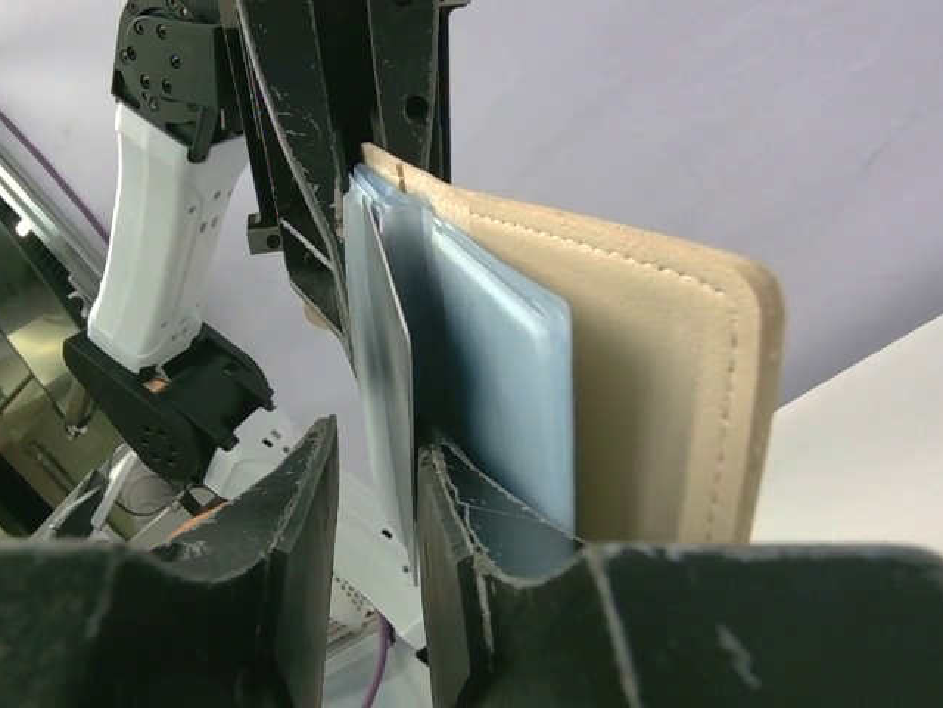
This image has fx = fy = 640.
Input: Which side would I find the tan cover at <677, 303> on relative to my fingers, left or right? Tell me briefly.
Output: Should be right.
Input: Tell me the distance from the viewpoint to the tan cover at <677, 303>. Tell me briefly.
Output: 7.3 centimetres, roughly.
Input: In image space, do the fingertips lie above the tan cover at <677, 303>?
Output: No.
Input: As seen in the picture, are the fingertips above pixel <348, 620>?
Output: Yes.
